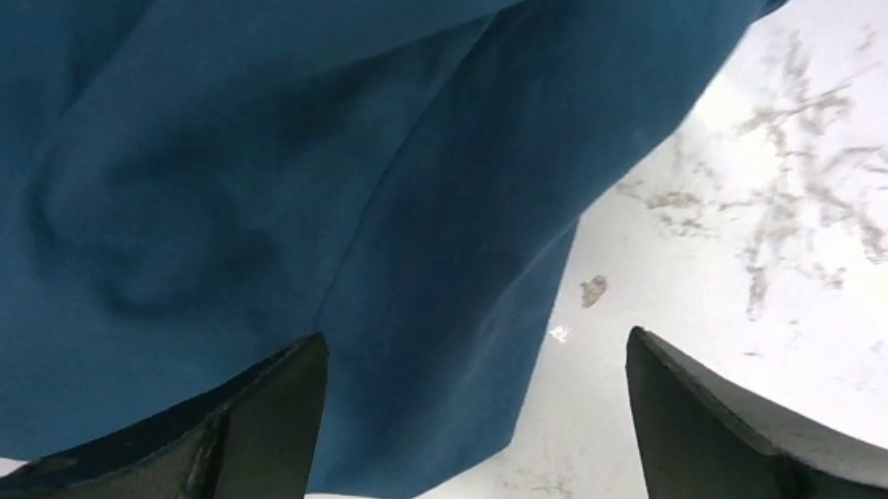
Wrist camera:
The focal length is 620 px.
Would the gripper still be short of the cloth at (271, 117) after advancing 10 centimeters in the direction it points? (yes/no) no
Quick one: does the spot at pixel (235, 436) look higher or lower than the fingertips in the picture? lower
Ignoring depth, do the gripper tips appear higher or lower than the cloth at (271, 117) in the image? lower
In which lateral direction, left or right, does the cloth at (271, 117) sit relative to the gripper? left
